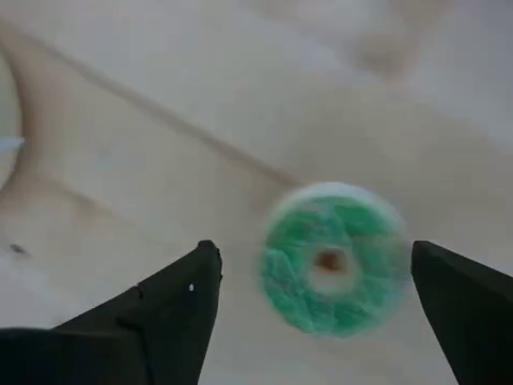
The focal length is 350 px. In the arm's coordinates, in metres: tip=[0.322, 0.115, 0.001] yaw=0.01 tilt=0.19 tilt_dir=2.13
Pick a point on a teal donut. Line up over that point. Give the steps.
Teal donut: at (339, 222)
Spot straight below the gripper: (317, 253)
Error right in the image ≈ 0.006 m
Error up in the image ≈ 0.011 m
Image right, in the arm's axes = (cos(yaw), sin(yaw)) = (cos(0.01), sin(0.01)) = (1.000, 0.010)
Image up, in the arm's axes = (-sin(yaw), cos(yaw)) = (-0.010, 1.000)
Move = error right × image right + error up × image up = 0.006 × (1.000, 0.010) + 0.011 × (-0.010, 1.000) = (0.006, 0.011) m
Goal = tip + move = (0.322, 0.115) + (0.006, 0.011) = (0.328, 0.126) m
Distance to move = √(0.006² + 0.011²) = 0.013 m
Lined up before the move (within 0.02 m)? 0.013 < 0.02, so yes
